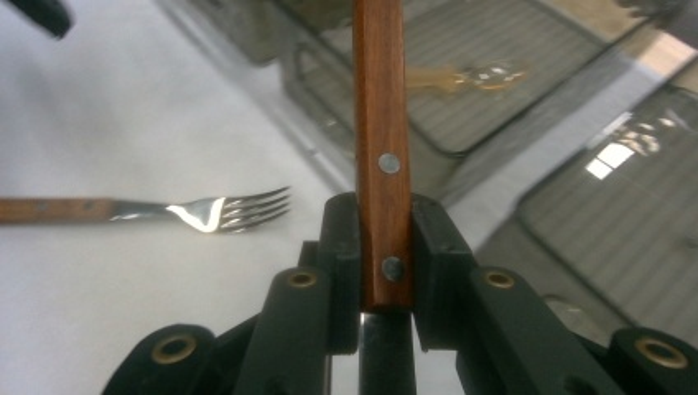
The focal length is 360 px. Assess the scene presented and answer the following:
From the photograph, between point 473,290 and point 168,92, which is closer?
point 473,290

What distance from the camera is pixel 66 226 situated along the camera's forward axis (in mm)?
208

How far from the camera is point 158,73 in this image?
27.2 cm

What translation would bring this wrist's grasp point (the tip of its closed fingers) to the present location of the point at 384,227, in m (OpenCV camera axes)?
(0.000, 0.001, -0.029)

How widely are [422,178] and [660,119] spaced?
220 mm

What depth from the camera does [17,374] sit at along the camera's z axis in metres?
0.171

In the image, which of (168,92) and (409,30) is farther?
(409,30)

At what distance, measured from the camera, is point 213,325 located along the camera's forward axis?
0.610ft

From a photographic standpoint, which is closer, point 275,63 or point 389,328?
point 389,328

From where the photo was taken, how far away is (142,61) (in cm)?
27.7

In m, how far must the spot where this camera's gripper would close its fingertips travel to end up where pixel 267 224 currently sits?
0.118

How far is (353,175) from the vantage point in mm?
234

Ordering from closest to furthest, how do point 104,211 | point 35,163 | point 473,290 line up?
point 473,290 < point 104,211 < point 35,163

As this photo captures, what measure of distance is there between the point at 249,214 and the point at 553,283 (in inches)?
7.13

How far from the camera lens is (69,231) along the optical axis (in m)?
0.207

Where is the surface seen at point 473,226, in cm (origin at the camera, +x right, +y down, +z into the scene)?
(7.7, 1.8, 22.0)

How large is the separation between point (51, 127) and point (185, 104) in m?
0.088

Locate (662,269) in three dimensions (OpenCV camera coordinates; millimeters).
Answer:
(185, 42, 209)

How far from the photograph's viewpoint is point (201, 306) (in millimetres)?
190

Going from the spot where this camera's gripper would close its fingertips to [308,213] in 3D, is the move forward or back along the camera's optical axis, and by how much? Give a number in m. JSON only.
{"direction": "forward", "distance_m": 0.108}

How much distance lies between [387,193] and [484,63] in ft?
0.825

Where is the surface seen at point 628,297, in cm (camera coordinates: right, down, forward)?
(15.7, 5.6, 20.0)

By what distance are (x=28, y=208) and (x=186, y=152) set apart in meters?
0.090

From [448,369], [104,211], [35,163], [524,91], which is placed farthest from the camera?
[524,91]

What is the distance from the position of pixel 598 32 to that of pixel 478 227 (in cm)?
23.3

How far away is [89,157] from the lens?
233 millimetres

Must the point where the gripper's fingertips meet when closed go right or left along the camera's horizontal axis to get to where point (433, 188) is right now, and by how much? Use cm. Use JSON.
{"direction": "right", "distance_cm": 3.4}
